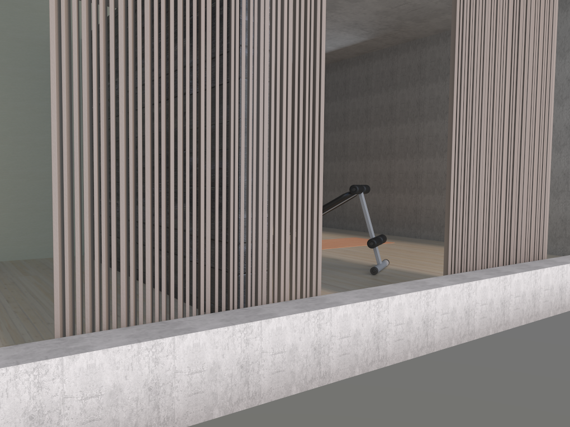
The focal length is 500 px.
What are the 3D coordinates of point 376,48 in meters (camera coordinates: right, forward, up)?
(1.35, 7.34, 2.45)

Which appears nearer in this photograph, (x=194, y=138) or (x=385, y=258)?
(x=194, y=138)

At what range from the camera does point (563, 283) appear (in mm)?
3140

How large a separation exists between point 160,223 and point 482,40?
231 cm

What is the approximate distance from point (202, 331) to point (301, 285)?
646 mm

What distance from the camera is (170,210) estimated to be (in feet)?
5.81

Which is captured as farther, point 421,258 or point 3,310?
point 421,258

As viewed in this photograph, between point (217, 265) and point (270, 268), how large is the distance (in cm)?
25

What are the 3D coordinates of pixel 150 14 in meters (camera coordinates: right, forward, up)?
(-0.46, 1.71, 0.69)

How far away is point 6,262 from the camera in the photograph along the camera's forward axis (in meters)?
4.51

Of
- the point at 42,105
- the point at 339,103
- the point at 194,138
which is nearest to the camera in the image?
the point at 194,138

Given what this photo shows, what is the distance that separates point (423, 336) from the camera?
7.65 feet

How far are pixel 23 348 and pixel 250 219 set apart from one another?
2.94ft

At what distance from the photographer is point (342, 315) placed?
79.3 inches

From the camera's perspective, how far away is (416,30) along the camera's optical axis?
646 cm

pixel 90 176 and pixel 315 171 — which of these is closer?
pixel 90 176

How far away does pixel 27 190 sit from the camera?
15.3 ft

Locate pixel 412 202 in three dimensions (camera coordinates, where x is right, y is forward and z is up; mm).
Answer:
(1804, 7000, 150)

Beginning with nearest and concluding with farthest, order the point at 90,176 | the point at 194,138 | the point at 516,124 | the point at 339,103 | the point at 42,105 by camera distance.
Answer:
the point at 90,176 → the point at 194,138 → the point at 516,124 → the point at 42,105 → the point at 339,103

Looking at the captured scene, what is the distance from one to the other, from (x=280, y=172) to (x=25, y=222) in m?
3.57

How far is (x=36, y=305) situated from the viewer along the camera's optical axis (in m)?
2.99

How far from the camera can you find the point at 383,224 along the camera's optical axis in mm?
7459

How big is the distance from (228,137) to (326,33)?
4.58 metres
